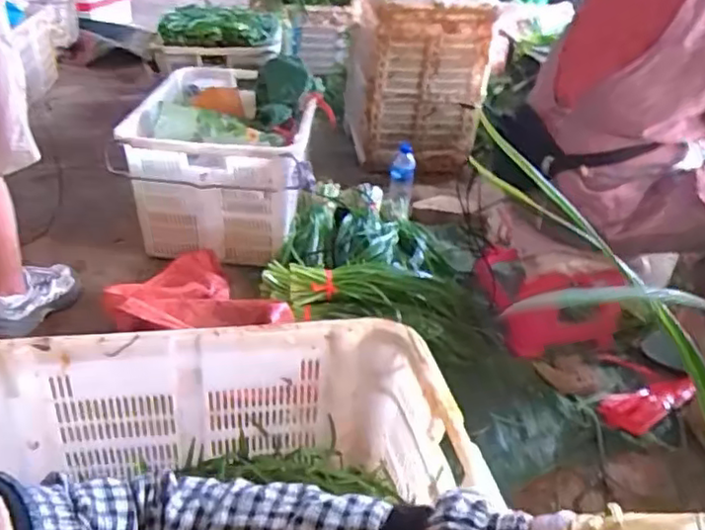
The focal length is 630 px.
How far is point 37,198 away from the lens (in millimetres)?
1930

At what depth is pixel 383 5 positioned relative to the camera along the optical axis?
1.909m

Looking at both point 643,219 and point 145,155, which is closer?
point 643,219

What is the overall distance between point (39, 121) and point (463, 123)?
1.498 metres

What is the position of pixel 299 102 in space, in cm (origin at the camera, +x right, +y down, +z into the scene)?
(-14.1, -42.7, 166.5)

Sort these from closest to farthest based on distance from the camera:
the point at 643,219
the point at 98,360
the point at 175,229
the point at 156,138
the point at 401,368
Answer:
the point at 98,360 < the point at 401,368 < the point at 643,219 < the point at 156,138 < the point at 175,229

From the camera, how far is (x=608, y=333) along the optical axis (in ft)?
4.729

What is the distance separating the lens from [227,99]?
1783 millimetres

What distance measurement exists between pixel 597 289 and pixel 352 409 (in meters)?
0.733

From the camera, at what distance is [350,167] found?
7.363 feet

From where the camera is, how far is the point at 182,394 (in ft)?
2.950

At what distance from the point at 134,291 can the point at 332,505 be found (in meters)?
1.171

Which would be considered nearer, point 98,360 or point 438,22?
point 98,360

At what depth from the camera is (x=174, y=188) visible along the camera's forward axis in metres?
1.494

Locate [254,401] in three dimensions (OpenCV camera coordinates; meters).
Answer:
(-0.149, 0.207, 0.935)

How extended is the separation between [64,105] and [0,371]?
185.2cm

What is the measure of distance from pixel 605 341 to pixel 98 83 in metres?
2.147

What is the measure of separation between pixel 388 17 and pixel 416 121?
13.74 inches

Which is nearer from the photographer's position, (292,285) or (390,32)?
(292,285)

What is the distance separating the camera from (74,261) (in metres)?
1.539

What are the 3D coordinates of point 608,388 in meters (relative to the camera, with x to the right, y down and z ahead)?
(0.560, 0.271, 1.418)

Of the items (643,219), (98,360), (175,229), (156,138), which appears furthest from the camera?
(175,229)

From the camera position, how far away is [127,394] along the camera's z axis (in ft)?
2.886
